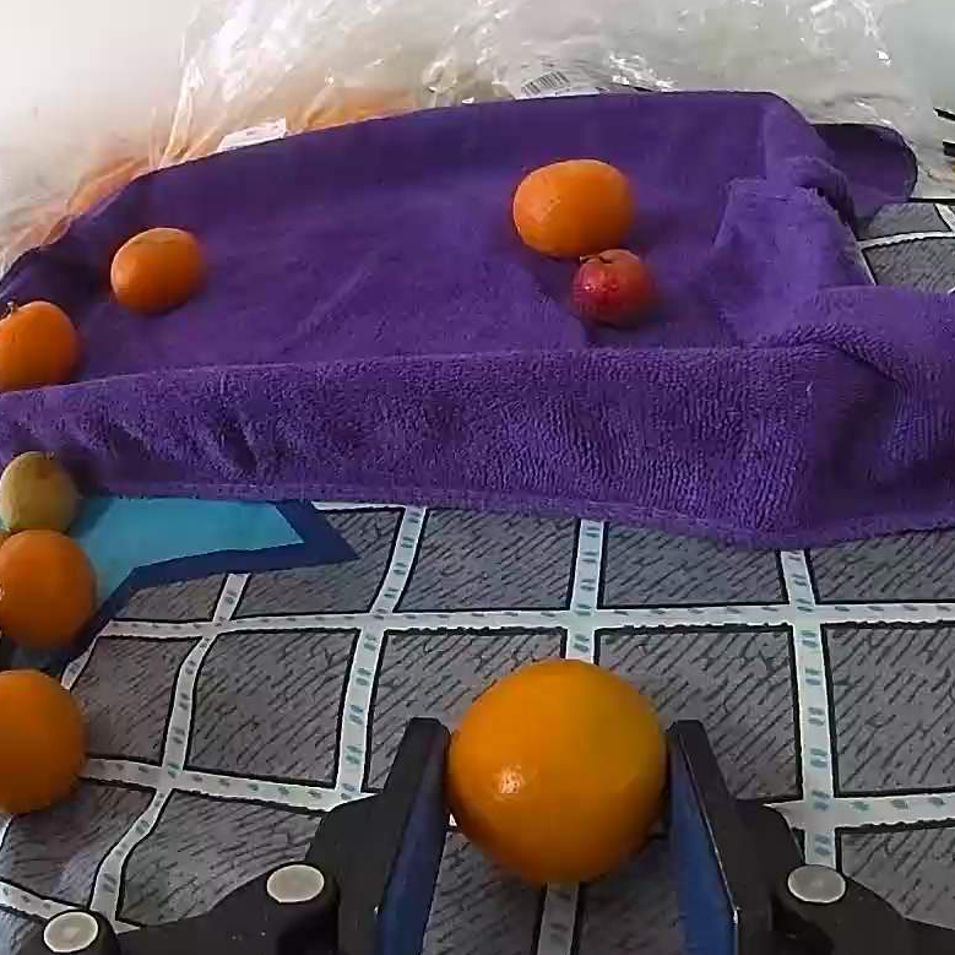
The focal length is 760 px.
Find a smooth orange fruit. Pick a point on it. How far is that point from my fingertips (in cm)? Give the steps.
Where the fingertips would meet: pixel (561, 758), depth: about 12.9 cm
Smooth orange fruit: pixel (557, 768), depth: about 9.9 cm
Forward = object depth - fingertip depth = 9.9 - 12.9 = -3.0 cm
Right of the fingertips: about -0.1 cm
Down from the fingertips: about -0.7 cm
Distance = sqrt(forward^2 + right^2 + down^2) = sqrt((-3.0)^2 + (-0.1)^2 + (-0.7)^2) = 3.1 cm
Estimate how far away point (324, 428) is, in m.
0.168
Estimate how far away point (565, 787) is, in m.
0.098
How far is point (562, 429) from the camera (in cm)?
15.5
